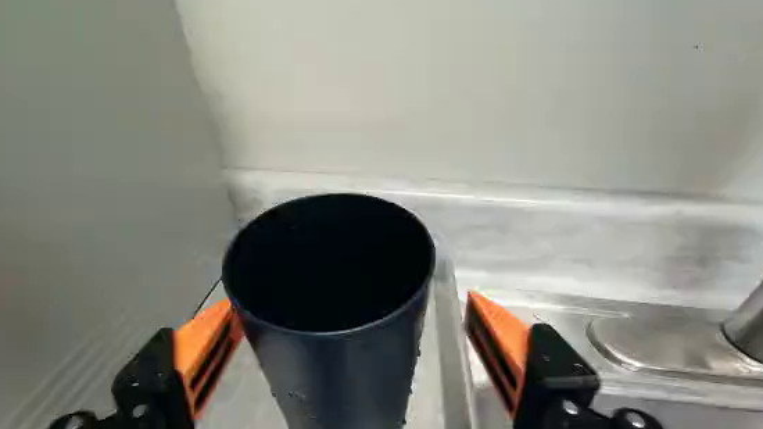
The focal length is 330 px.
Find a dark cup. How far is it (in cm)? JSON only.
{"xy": [328, 274], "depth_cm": 19.0}
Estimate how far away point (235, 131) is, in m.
0.366
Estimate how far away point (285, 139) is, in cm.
36.1
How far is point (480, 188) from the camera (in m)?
0.339
